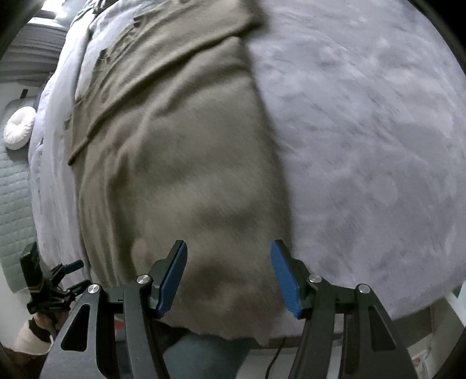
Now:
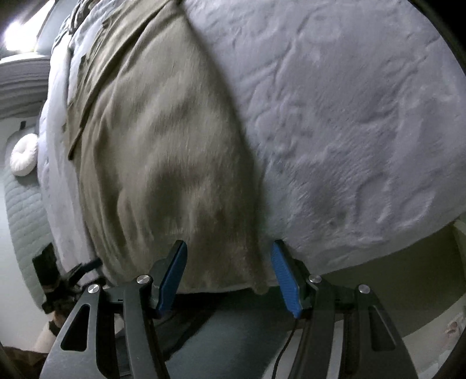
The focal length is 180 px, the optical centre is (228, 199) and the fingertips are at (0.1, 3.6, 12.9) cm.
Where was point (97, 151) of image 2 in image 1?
[112, 187]
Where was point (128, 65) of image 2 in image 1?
[167, 106]
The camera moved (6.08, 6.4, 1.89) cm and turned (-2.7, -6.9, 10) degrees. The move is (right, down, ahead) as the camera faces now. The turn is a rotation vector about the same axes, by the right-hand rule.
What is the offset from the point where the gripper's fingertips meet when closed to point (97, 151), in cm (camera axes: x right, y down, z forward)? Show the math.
Match in image 1: (112, 187)
Lens distortion: too large to triangulate
Depth ≈ 19.7 cm
Right of the camera ≈ -18.4 cm
Down from the camera ≈ -6.7 cm
Offset = (right, down, depth) - fingertips = (-18.4, -6.7, 19.7) - (0.1, 3.6, 12.9) = (-18.5, -10.3, 6.8) cm
Between the fingers? no
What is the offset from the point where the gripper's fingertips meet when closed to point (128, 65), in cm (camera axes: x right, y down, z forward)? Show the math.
Match in image 1: (167, 106)
Lens distortion: too large to triangulate
Depth ≈ 14.0 cm
Right of the camera ≈ -11.6 cm
Down from the camera ≈ -15.6 cm
Offset = (right, down, depth) - fingertips = (-11.6, -15.6, 14.0) - (0.1, 3.6, 12.9) = (-11.7, -19.2, 1.1) cm
Between the fingers? no
